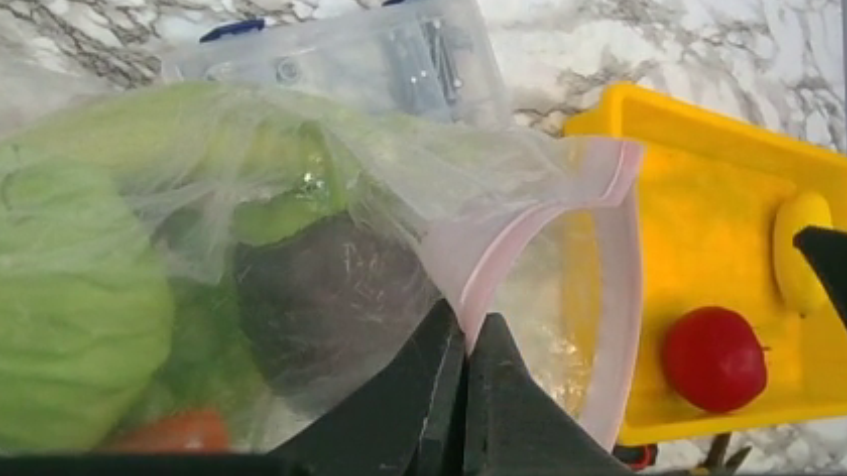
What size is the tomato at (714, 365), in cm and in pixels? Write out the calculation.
True span ≈ 7.9 cm
Opposite edges: (689, 314), (736, 408)
Apparent span = √((736 − 689)² + (408 − 314)²) = 105 px
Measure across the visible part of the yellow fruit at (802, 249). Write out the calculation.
True span ≈ 11.8 cm
Opposite edges: (802, 192), (802, 315)
Apparent span = 315 − 192 = 123 px
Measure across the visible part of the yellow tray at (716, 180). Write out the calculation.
True span ≈ 25.2 cm
Opposite edges: (704, 111), (750, 426)
Apparent span = √((750 − 704)² + (426 − 111)²) = 318 px
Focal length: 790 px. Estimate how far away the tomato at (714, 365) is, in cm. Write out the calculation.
Depth = focal length × true span / apparent span = 790 × 7.9 / 105 = 59.4 cm
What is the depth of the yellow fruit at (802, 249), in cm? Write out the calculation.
Depth = focal length × true span / apparent span = 790 × 11.8 / 123 = 75.8 cm
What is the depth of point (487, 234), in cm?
15.0
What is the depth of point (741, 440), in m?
0.71
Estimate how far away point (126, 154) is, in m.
0.25
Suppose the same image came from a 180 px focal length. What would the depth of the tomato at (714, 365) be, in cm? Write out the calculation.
Depth = focal length × true span / apparent span = 180 × 7.9 / 105 = 13.5 cm
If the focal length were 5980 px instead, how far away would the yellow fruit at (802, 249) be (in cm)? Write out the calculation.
Depth = focal length × true span / apparent span = 5980 × 11.8 / 123 = 573.7 cm
